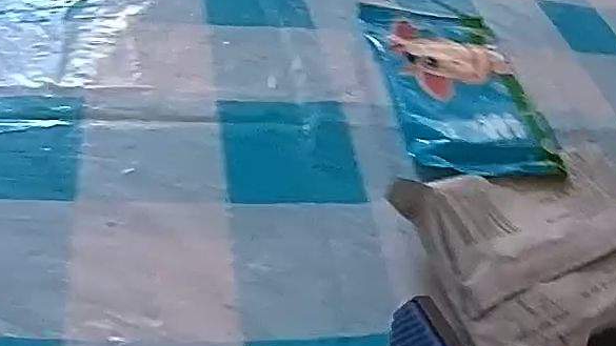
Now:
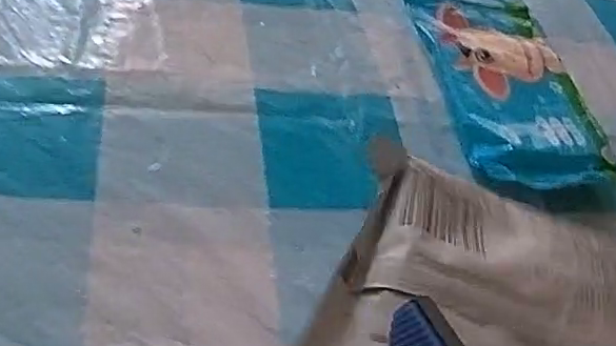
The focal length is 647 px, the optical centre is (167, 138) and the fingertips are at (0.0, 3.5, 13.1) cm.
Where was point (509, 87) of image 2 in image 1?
[453, 89]
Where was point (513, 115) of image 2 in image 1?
[454, 113]
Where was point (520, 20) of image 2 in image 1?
[472, 29]
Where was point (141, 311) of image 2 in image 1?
[115, 293]
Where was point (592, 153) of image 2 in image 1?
[531, 144]
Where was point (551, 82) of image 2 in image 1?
[495, 83]
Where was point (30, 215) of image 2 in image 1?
[18, 214]
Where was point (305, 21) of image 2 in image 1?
[266, 38]
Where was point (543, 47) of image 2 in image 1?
[492, 52]
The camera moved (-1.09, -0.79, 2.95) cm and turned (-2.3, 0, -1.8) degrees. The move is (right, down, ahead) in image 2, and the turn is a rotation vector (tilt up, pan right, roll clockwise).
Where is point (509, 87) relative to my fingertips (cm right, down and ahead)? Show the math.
In image 1: (453, 89)
Lens distortion: too large to triangulate
Depth: about 24.0 cm
Right of the camera: about 14.2 cm
Down from the camera: about -2.1 cm
From the fingertips = (right, down, depth) - fingertips = (14.2, -2.1, 24.0) - (0.0, 3.5, 13.1) = (14.2, -5.6, 10.9) cm
Would closing now pinch that exact spot? no
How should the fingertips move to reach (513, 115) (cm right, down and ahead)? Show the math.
In image 1: (454, 113)
Lens distortion: too large to triangulate
Depth: about 22.9 cm
Right of the camera: about 13.7 cm
Down from the camera: about -0.9 cm
From the fingertips = (right, down, depth) - fingertips = (13.7, -0.9, 22.9) - (0.0, 3.5, 13.1) = (13.7, -4.4, 9.8) cm
Would closing now pinch that exact spot? no
